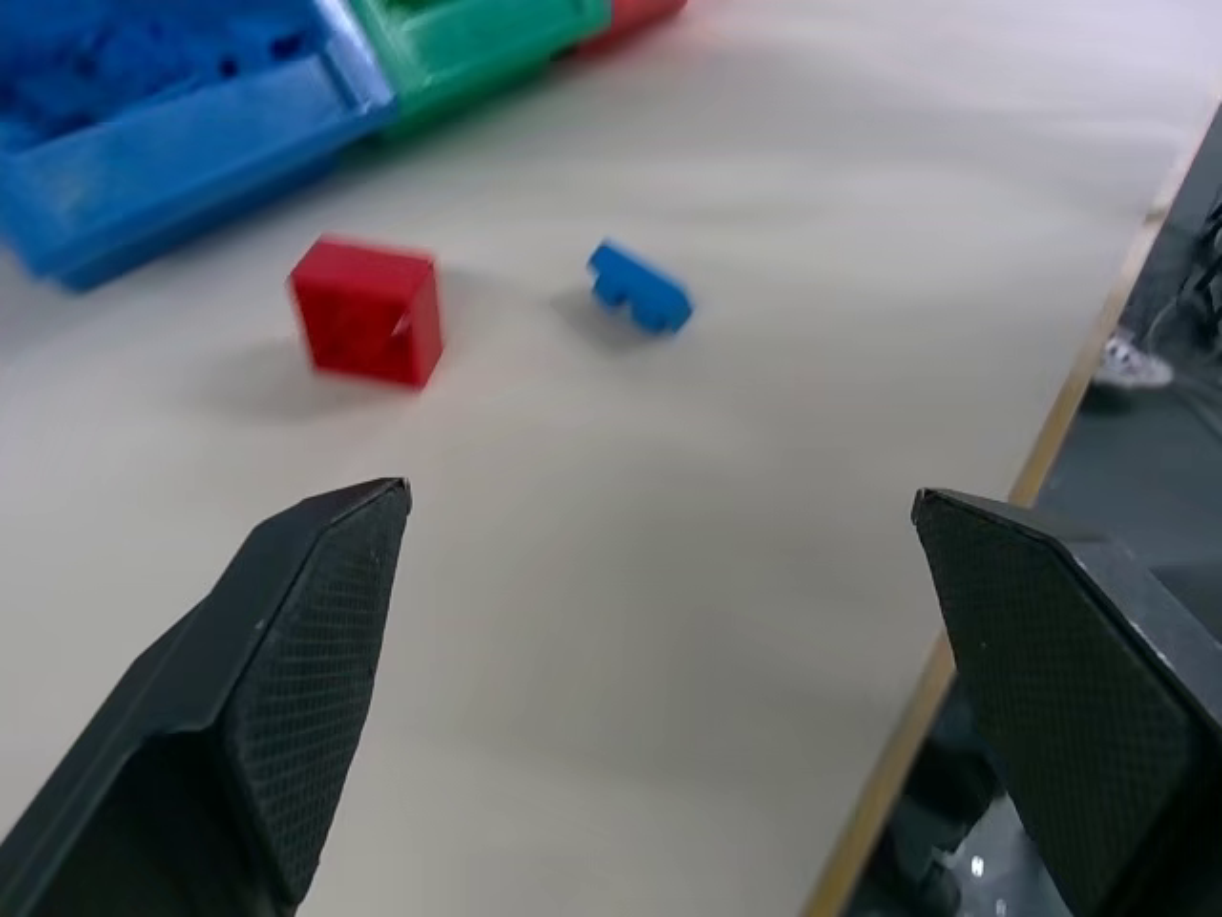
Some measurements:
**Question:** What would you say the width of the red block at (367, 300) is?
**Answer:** 35 millimetres

